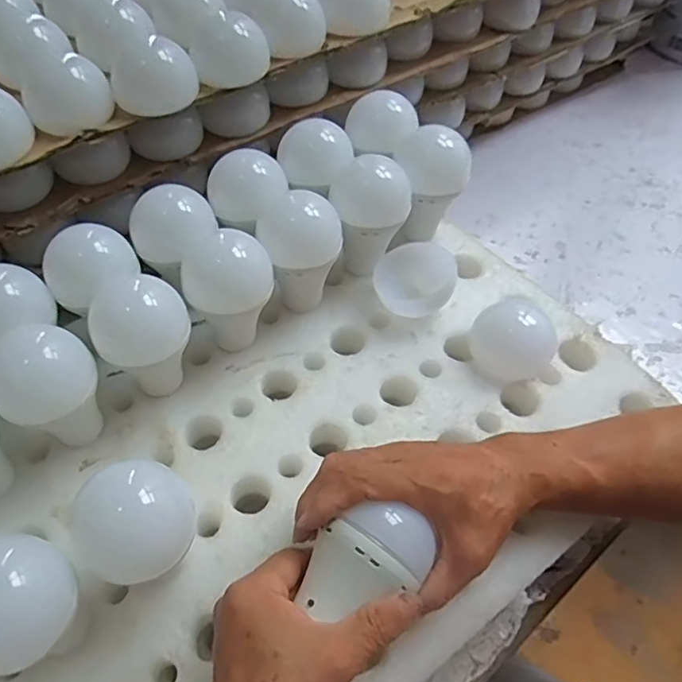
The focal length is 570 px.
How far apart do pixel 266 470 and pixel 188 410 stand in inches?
3.09

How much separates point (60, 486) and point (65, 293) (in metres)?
0.14

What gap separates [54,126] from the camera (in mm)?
431

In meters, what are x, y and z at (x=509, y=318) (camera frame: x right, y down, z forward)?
(0.131, -0.017, 0.458)

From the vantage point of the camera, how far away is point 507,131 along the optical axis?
30.91 inches

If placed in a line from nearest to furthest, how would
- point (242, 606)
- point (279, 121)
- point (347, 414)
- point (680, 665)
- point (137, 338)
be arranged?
point (242, 606) < point (137, 338) < point (347, 414) < point (279, 121) < point (680, 665)

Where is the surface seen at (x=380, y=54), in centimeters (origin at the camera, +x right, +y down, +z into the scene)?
(3.6, -27.5, 57.4)

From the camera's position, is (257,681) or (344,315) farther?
(344,315)

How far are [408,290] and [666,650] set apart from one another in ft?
3.40

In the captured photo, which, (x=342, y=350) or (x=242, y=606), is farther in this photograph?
(x=342, y=350)

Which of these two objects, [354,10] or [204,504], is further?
[354,10]

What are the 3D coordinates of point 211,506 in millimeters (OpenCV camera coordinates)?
(-90, 115, 383)

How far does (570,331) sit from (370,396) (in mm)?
181

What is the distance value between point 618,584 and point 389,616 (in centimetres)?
108.4

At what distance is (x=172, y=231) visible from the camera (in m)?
0.42

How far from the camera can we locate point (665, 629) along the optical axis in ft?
3.69

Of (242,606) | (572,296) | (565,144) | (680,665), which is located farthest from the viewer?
(680,665)

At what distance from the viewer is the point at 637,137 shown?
0.79 m

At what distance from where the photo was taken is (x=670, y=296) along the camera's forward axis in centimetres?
62.6

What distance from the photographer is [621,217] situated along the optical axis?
69.9cm

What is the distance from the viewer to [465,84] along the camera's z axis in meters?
0.67

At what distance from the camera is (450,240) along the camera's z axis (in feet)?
1.82

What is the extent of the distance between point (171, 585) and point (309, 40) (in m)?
0.46
